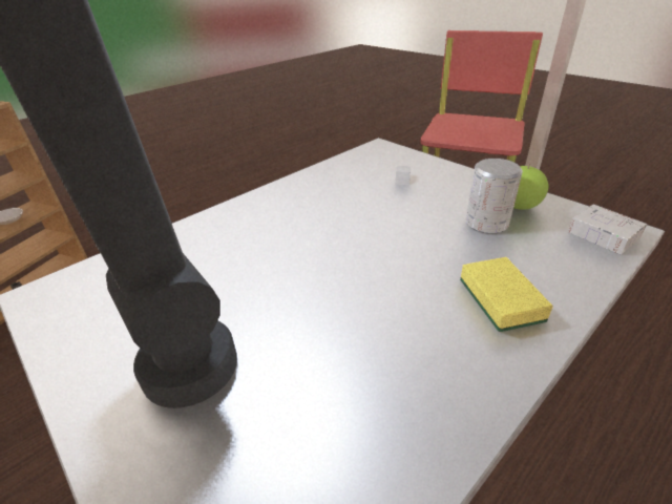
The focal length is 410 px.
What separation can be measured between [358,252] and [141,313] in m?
0.379

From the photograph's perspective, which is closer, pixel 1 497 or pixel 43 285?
pixel 43 285

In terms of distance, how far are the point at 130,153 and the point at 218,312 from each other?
0.179m

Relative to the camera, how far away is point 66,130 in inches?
11.28

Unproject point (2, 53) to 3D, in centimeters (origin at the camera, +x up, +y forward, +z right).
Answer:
(12.6, 25.8, -21.0)

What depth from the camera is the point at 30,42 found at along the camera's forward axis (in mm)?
253

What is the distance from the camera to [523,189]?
71.9 centimetres

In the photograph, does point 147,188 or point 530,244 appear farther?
point 530,244

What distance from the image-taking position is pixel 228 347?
47.8 centimetres

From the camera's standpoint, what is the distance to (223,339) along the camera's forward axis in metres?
0.488

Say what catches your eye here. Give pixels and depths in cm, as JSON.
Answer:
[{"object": "box", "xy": [607, 229], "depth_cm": 65.2}, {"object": "sponge", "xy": [505, 294], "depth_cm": 54.0}, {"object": "can", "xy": [492, 195], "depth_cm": 66.1}]

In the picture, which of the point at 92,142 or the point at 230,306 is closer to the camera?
the point at 92,142

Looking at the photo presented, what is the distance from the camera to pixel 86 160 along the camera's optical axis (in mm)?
300

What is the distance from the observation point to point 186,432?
432 millimetres

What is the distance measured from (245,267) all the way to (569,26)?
2084 millimetres

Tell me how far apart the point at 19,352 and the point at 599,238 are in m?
0.861

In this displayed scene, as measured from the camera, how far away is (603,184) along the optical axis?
2426 mm

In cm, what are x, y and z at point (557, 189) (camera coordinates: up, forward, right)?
(36.6, 239.6, 129.6)
